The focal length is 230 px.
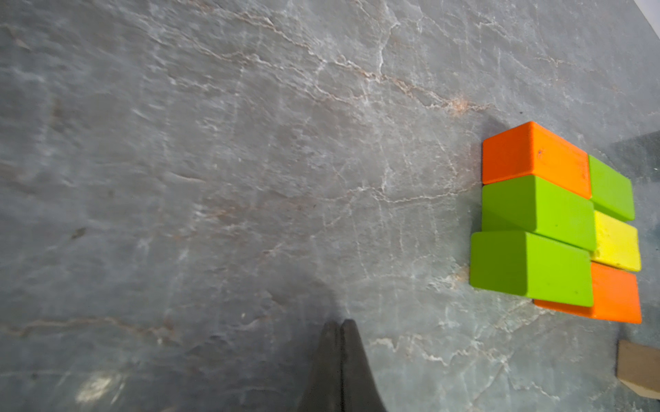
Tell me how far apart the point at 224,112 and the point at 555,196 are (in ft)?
0.566

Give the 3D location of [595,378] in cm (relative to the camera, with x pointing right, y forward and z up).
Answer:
(19.5, 17.2, -12.2)

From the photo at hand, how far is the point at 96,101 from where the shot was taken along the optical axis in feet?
0.261

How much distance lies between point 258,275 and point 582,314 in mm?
180

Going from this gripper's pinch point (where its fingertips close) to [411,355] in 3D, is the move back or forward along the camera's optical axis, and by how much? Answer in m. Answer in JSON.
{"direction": "forward", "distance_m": 0.018}

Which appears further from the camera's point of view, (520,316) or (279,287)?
(520,316)

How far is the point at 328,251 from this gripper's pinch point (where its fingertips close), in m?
0.032

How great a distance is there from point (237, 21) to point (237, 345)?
12.6 centimetres

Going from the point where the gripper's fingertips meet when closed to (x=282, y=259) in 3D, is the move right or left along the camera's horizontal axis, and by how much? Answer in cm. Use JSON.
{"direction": "left", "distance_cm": 2.1}

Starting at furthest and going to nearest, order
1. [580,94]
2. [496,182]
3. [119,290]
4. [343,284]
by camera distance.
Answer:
[580,94], [496,182], [343,284], [119,290]

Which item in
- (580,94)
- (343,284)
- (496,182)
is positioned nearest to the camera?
(343,284)

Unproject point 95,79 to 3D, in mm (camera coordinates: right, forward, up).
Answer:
(-82, 80, 40)

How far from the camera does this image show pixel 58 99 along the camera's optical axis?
76 mm

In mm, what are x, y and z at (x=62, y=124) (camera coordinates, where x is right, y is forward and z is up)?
(-88, 75, 24)

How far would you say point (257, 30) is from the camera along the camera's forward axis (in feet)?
0.345

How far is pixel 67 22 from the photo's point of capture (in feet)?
0.261

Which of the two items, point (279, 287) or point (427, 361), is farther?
point (427, 361)

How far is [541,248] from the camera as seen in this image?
11.6 cm

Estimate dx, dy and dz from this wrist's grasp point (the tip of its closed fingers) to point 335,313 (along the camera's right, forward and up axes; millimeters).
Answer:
(1, 6, 5)

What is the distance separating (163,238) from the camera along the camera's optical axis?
0.268 ft

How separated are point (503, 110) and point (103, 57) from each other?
225 mm

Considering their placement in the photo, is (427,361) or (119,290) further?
(427,361)

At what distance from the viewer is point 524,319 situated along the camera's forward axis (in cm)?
14.9

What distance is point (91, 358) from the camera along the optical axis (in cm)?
7.1

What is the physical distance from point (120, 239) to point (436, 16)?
0.674 ft

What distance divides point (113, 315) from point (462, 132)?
18.7cm

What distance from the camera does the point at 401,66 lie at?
0.137 meters
